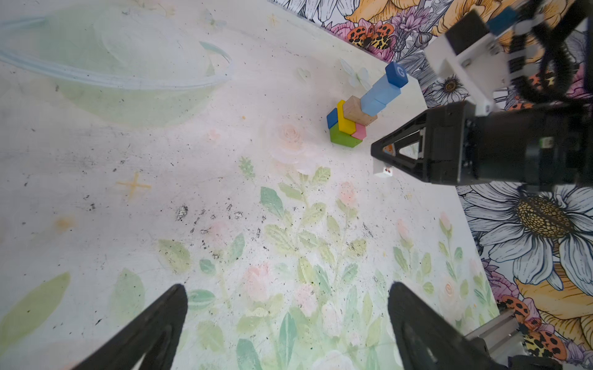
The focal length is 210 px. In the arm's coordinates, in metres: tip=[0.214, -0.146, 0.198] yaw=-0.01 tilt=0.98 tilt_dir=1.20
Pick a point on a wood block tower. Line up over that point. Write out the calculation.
Wood block tower: at (359, 111)
Going straight down, the gripper lands at: (211, 286)
Gap right in the image ≈ 0.206 m
Gap up in the image ≈ 0.267 m
Image right, in the arm's axes = (cos(yaw), sin(yaw)) = (cos(-0.01), sin(-0.01)) = (1.000, -0.010)
Image up, in the arm's axes = (-sin(yaw), cos(yaw)) = (0.010, 1.000)
Move = gap right × image right + gap up × image up = 0.206 × (1.000, -0.010) + 0.267 × (0.010, 1.000) = (0.209, 0.265) m
Goal = tip + move = (0.214, -0.146) + (0.209, 0.265) = (0.423, 0.119) m
Distance to move = √(0.209² + 0.265²) = 0.337 m
Lined up to begin with (within 0.02 m)? 0.337 ≥ 0.02, so no
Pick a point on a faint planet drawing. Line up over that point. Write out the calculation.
Faint planet drawing: at (111, 80)
Going straight down, the gripper lands at: (211, 286)
Gap right in the image ≈ -0.155 m
Gap up in the image ≈ 0.223 m
Image right, in the arm's axes = (cos(yaw), sin(yaw)) = (cos(-0.01), sin(-0.01)) = (1.000, -0.010)
Image up, in the arm's axes = (-sin(yaw), cos(yaw)) = (0.010, 1.000)
Move = gap right × image right + gap up × image up = -0.155 × (1.000, -0.010) + 0.223 × (0.010, 1.000) = (-0.153, 0.225) m
Goal = tip + move = (0.214, -0.146) + (-0.153, 0.225) = (0.061, 0.079) m
Distance to move = √((-0.153)² + 0.225²) = 0.272 m
Lined up to begin with (within 0.02 m)? 0.272 ≥ 0.02, so no
